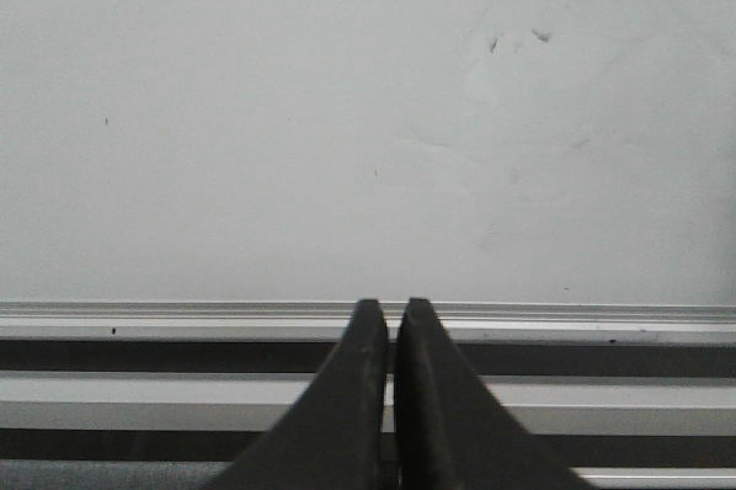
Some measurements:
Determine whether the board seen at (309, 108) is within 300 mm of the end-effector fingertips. Yes.
